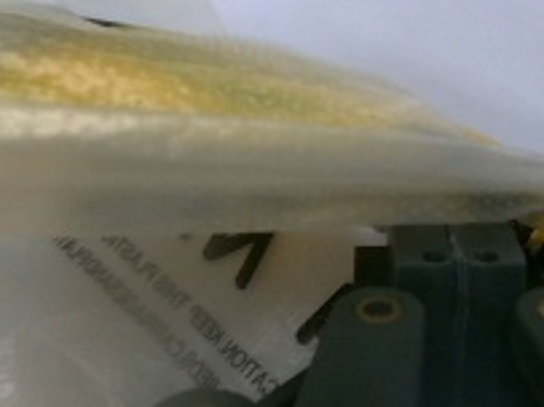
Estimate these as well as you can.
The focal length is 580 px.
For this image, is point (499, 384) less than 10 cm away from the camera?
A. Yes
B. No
A
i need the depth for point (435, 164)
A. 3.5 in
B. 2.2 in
A
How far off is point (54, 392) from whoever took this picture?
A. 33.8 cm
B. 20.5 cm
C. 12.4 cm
C
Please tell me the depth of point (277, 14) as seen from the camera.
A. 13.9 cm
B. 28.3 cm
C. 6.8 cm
A
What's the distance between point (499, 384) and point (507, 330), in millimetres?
11 mm
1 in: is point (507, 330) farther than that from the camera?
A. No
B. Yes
B
